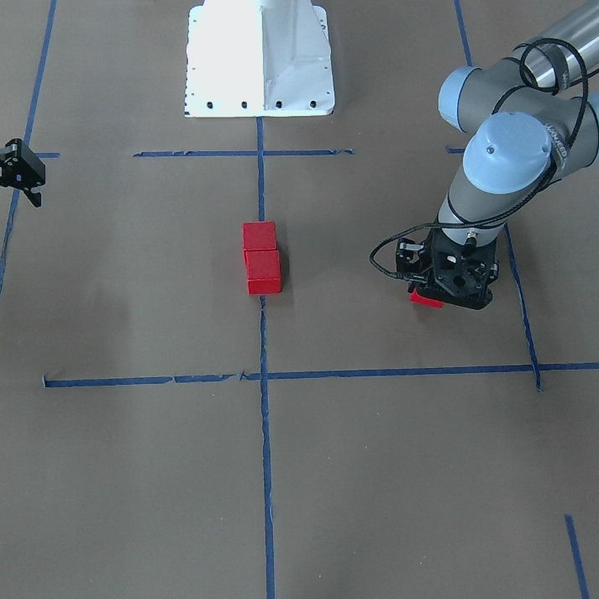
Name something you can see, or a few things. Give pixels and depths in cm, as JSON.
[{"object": "red block from side", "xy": [256, 235], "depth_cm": 87.2}, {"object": "red block", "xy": [264, 269], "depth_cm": 84.8}]
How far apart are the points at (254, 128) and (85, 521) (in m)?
0.675
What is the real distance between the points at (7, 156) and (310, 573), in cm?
62.2
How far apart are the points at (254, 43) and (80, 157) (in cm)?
34.7
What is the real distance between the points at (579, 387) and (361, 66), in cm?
68.3
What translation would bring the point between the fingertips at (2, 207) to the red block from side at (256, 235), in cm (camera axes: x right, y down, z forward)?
32.0, 2.2, 11.8
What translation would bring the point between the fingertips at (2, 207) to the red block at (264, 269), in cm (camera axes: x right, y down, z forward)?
33.3, 7.4, 9.4
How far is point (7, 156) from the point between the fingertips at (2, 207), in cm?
10.7
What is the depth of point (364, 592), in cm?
72.5
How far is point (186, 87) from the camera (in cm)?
103.9
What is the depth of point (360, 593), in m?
0.724
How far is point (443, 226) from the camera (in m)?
0.688
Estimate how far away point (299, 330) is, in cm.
86.7
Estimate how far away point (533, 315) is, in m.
0.894
